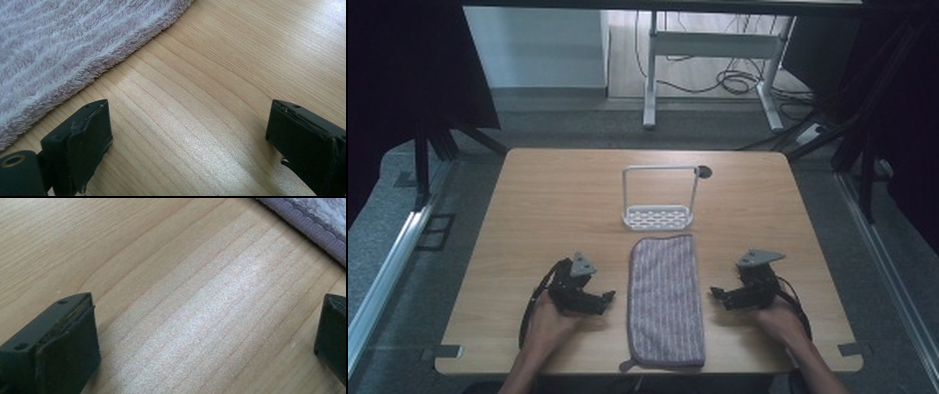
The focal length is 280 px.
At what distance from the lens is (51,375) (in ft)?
0.22

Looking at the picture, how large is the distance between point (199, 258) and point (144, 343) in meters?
0.04

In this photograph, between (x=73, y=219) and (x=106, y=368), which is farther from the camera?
(x=73, y=219)

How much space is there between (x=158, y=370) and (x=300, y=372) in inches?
2.07

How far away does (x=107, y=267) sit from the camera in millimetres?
122

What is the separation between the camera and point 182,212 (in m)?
0.14

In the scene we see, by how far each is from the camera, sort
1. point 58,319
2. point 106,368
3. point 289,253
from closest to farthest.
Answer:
point 58,319, point 106,368, point 289,253

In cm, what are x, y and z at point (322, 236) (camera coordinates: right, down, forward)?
(6.5, -2.6, 11.7)

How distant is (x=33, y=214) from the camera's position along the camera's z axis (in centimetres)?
13.7

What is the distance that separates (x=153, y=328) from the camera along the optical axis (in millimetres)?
108

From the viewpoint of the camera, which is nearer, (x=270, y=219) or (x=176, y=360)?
(x=176, y=360)

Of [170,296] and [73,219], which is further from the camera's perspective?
[73,219]

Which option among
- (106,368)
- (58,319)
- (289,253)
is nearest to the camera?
(58,319)

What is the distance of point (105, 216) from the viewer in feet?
0.44

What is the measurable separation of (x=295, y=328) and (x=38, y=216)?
12.6cm

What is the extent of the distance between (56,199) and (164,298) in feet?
0.25

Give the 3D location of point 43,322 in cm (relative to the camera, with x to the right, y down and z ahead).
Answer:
(-3.3, 0.7, 7.3)

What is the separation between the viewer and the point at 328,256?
0.12 meters

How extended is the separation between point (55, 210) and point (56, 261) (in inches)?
1.18

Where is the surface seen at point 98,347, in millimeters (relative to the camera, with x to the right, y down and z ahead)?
(-27, 19, 103)

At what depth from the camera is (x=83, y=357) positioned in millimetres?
82

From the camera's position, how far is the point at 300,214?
12.1 centimetres

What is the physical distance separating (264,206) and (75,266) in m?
0.09
